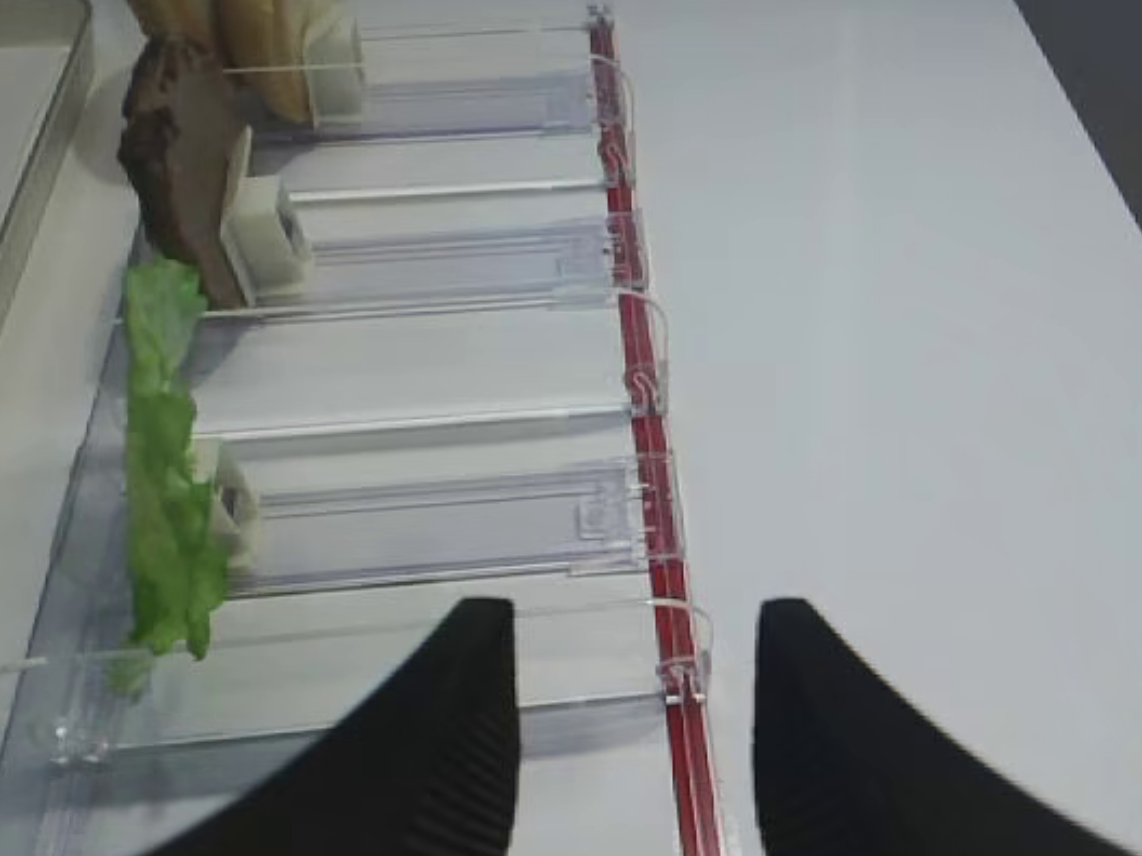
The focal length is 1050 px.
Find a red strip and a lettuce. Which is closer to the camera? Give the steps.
Red strip: at (688, 731), depth: about 29.7 cm
Lettuce: at (178, 563), depth: about 25.4 cm
Depths: 25.4 < 29.7
Answer: lettuce
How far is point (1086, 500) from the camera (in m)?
0.35
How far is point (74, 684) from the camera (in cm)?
30.4
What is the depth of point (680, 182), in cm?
43.9
